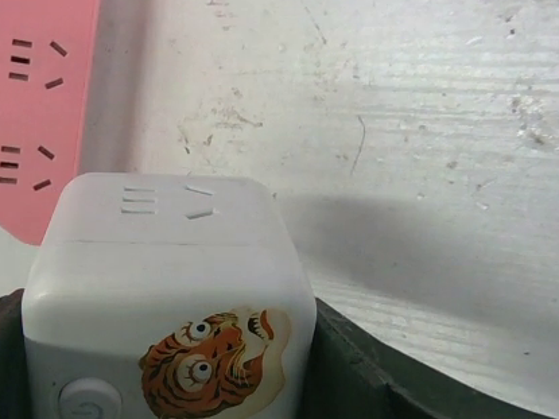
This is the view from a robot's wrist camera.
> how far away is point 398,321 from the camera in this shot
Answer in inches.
That's 8.0 in.
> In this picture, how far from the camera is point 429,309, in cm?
Looks like 19.9 cm.
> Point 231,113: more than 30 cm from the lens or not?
no
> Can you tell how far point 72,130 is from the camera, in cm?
Depth: 23.0 cm.
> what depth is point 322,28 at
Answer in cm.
It's 21.2 cm away.
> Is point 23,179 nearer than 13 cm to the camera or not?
no
